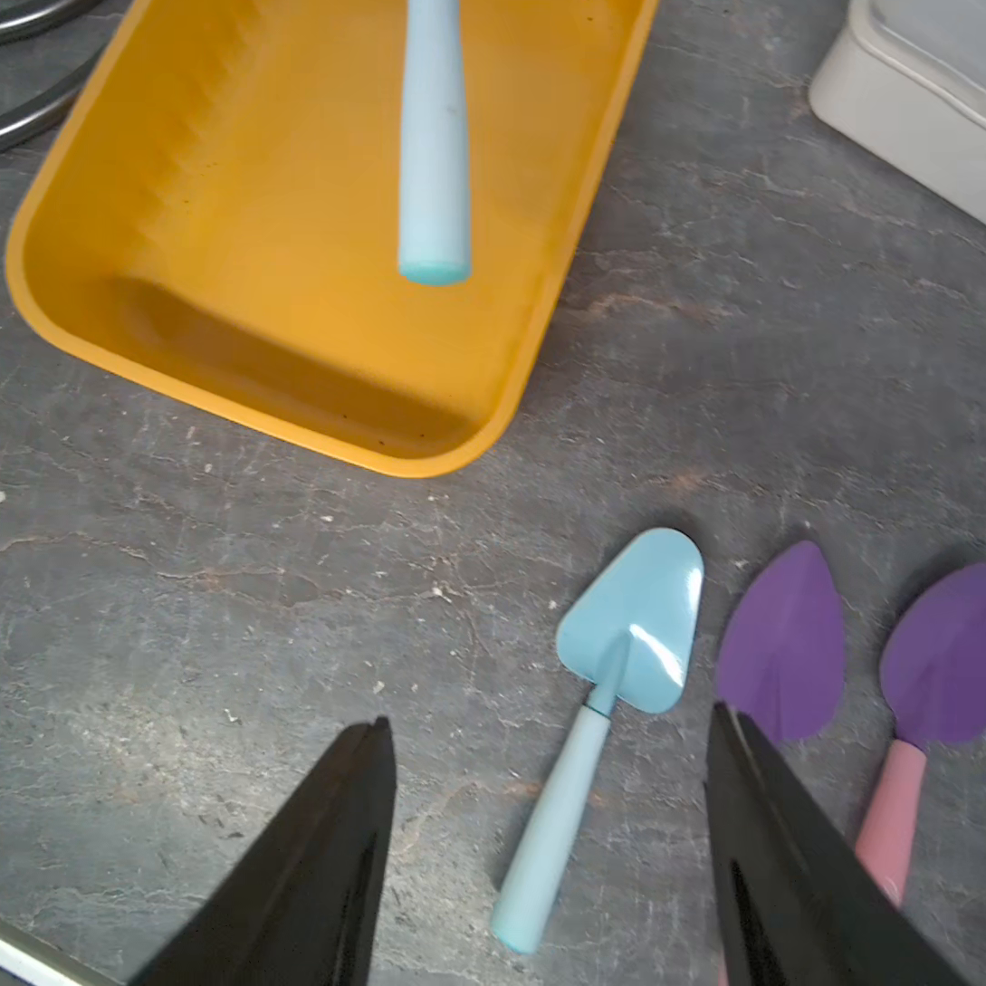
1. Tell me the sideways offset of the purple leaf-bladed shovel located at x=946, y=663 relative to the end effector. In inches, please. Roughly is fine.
Should be 9 inches right.
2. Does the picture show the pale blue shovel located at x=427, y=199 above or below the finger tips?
In the picture, the pale blue shovel located at x=427, y=199 is above the finger tips.
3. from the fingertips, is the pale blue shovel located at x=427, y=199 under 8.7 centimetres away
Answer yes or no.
No
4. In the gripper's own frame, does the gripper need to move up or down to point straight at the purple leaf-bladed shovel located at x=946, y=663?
The gripper should go down.
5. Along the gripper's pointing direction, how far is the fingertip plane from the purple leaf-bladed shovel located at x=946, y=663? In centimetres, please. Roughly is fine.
20 centimetres or so.
